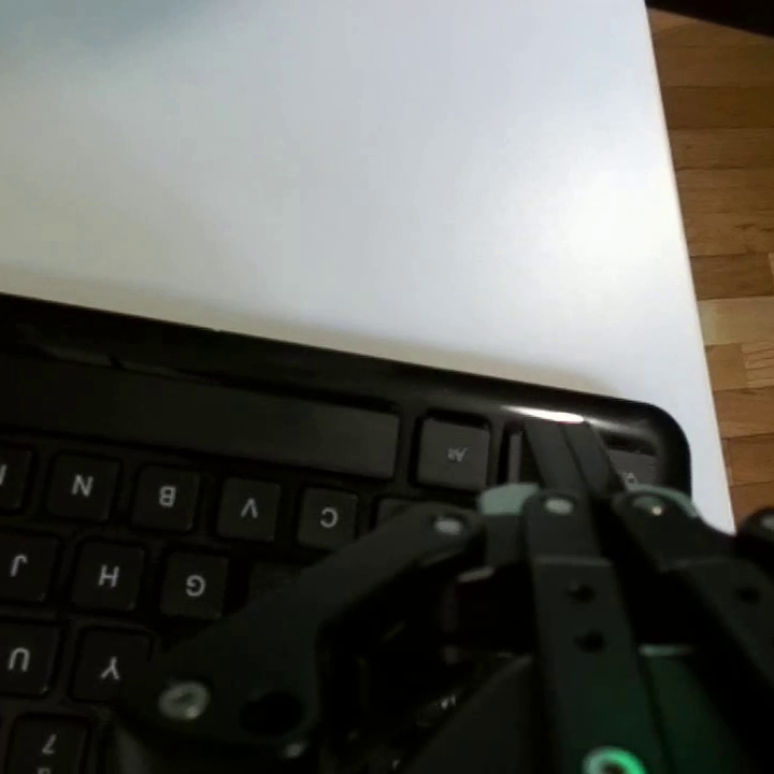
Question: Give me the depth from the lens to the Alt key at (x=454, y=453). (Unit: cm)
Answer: 20

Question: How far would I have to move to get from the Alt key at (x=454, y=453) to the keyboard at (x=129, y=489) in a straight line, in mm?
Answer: 80

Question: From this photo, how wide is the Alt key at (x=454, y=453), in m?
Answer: 0.02

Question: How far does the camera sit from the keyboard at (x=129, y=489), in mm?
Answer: 186

